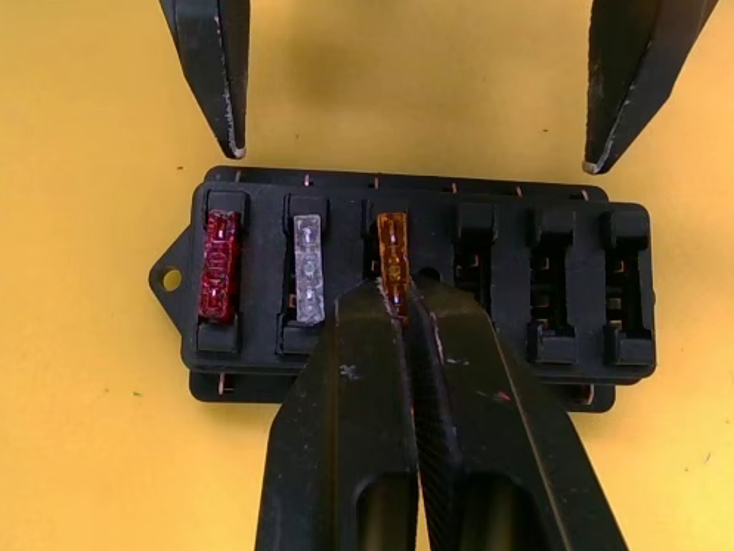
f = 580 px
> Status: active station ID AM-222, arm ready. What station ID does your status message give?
The station ID is AM-222.
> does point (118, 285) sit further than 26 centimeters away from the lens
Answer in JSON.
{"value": false}
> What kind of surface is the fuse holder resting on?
It is resting on a plain yellow surface.
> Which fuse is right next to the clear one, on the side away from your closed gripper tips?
The red fuse is next to the clear one on that side.
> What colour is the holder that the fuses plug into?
Black
